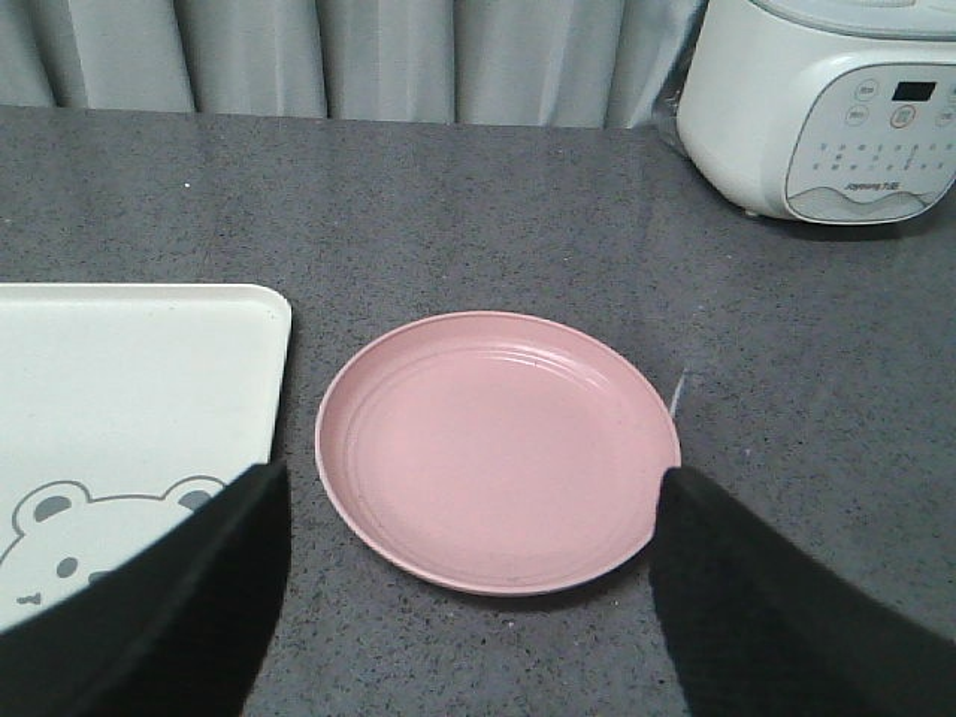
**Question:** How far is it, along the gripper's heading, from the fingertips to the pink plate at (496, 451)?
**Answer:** Approximately 27 cm

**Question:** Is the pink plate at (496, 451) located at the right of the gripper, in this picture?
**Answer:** Yes

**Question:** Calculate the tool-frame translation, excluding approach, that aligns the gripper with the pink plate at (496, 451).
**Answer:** Right 1 cm / down 14 cm

